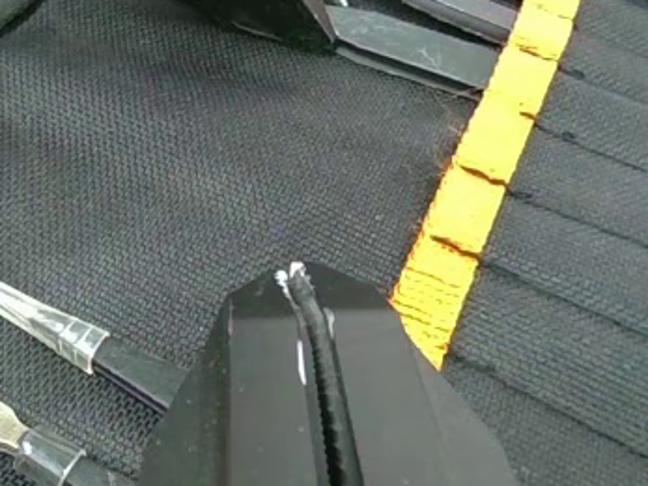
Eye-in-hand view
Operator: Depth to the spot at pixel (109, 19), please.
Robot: 13.8cm
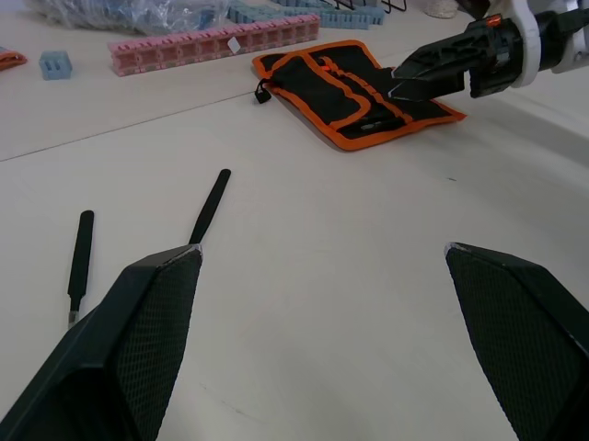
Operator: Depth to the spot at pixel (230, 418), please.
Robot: 17.0cm
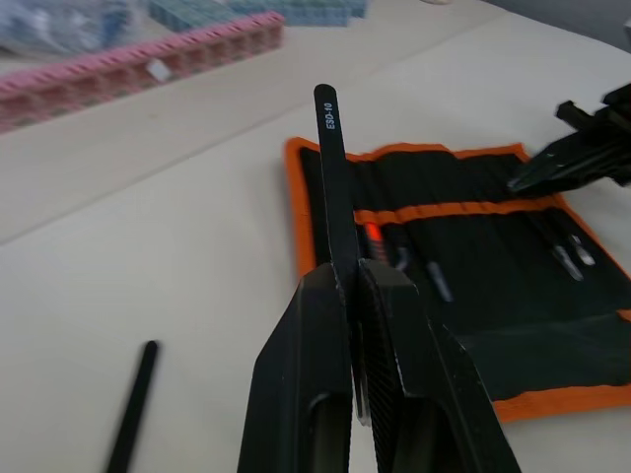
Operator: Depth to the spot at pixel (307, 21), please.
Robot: 48.2cm
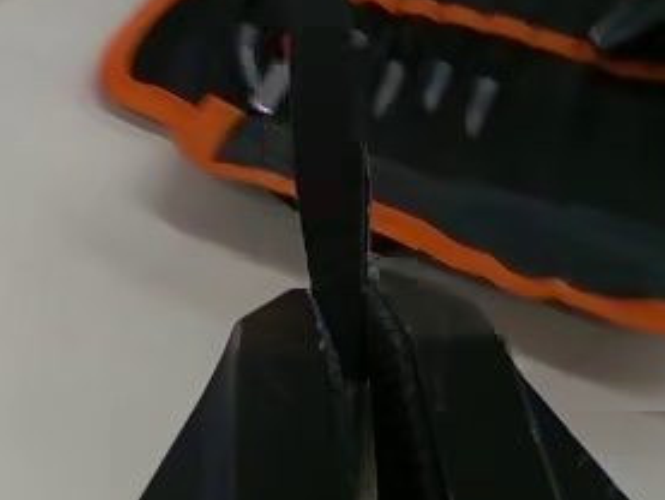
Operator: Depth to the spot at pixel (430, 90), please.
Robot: 30.2cm
